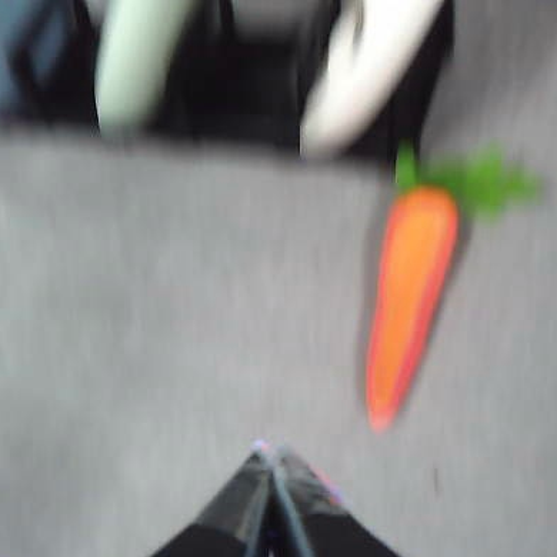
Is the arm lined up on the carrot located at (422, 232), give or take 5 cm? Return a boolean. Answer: false
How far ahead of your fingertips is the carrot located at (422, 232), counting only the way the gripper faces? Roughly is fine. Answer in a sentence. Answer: Projected onto the approach axis, the distance from the fingertips to the carrot located at (422, 232) comes to 10 in.
